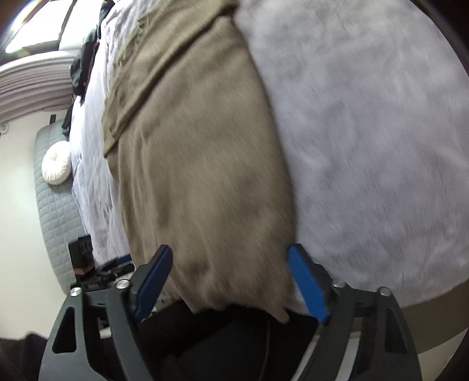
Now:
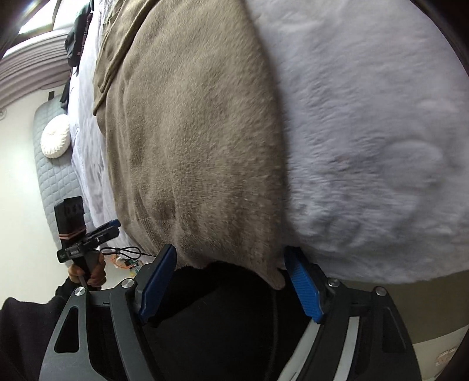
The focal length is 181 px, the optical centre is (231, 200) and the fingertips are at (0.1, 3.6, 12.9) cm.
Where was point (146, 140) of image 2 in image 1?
[173, 206]
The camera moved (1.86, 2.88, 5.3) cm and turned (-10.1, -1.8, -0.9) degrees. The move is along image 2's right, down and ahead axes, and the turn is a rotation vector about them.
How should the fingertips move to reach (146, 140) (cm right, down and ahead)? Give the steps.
Same point in image 1: (173, 206)
Lens distortion: too large to triangulate
Depth ≈ 15.7 cm
Right of the camera ≈ -8.4 cm
Down from the camera ≈ -5.9 cm
From the fingertips = (right, down, depth) − fingertips = (-8.4, -5.9, 15.7) − (0.1, 3.6, 12.9) = (-8.5, -9.5, 2.8) cm
Between the fingers? no
